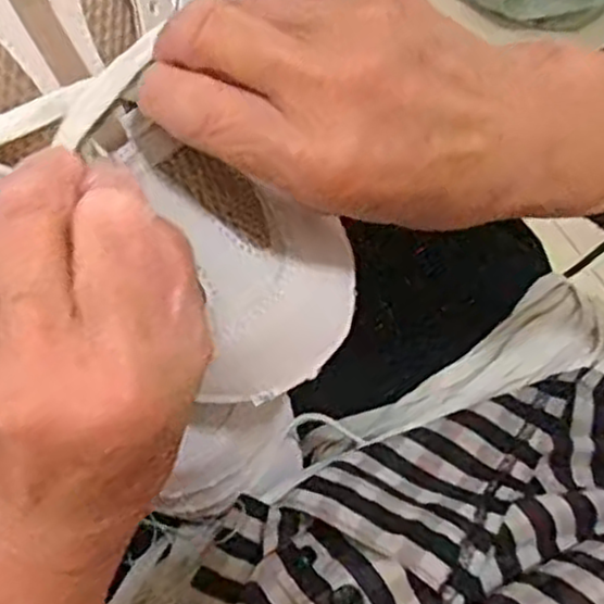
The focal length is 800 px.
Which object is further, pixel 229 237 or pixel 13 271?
pixel 229 237

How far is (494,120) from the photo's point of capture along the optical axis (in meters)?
0.236

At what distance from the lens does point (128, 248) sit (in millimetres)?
180

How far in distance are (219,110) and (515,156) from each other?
0.307 ft

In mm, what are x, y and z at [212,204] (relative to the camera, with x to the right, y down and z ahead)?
(-28, -31, 246)

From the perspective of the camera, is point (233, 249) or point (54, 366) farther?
point (233, 249)

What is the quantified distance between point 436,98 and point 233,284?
0.082 meters

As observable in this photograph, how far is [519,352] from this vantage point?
0.371m

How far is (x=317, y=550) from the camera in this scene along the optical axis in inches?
13.06

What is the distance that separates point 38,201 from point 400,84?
0.321 ft

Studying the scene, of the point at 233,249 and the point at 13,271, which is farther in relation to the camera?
the point at 233,249

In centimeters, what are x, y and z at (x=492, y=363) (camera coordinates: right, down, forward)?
(8.6, 2.7, 36.9)

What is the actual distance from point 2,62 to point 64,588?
5.86 inches

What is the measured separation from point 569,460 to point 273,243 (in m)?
0.180

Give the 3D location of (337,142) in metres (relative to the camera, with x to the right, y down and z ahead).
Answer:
(0.009, -0.041, 0.201)

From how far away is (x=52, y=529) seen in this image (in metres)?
0.212

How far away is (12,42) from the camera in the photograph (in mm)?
226

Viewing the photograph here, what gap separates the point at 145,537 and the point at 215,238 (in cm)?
18.9

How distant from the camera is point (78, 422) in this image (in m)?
0.177

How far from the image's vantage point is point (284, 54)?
20.6cm

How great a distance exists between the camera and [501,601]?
0.935 ft
